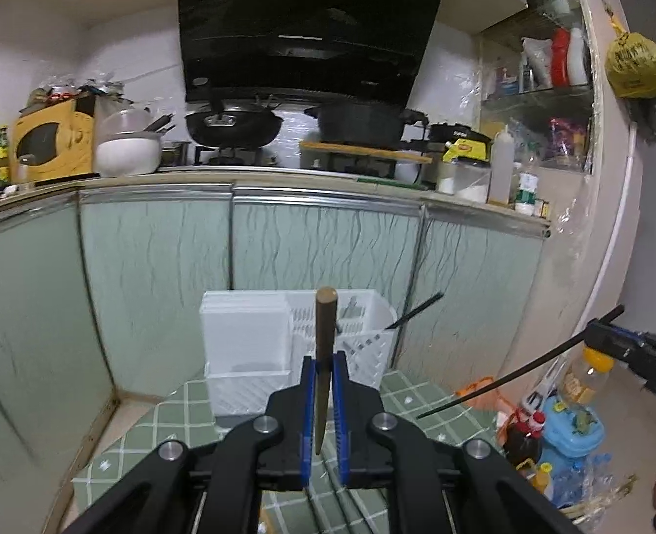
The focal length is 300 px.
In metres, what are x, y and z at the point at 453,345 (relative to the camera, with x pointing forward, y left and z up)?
(0.810, -0.368, -0.224)

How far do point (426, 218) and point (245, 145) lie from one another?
576 millimetres

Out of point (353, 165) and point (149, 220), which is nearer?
point (149, 220)

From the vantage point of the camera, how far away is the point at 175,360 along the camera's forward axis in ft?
2.488

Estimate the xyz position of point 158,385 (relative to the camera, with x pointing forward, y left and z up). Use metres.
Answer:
(0.784, 0.533, -0.362)

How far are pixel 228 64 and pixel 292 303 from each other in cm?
100.5

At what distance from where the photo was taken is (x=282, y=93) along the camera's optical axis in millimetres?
1035

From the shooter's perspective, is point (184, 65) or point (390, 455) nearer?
point (390, 455)

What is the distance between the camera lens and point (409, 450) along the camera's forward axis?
64mm

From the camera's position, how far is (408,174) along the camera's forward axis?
118.0 centimetres

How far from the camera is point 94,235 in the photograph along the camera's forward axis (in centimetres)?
61.8

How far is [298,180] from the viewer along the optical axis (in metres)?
0.647

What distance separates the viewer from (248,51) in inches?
34.05

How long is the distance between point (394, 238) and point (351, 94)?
700 millimetres

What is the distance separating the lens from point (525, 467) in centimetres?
46.1

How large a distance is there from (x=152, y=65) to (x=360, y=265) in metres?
1.259

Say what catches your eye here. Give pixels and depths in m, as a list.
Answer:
- white utensil caddy (267, 351): 0.345 m
- green checked table (164, 419): 0.349 m
- brown wooden chopstick (325, 331): 0.104 m
- kitchen counter (243, 183): 0.638 m

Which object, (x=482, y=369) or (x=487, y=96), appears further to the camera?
(x=487, y=96)
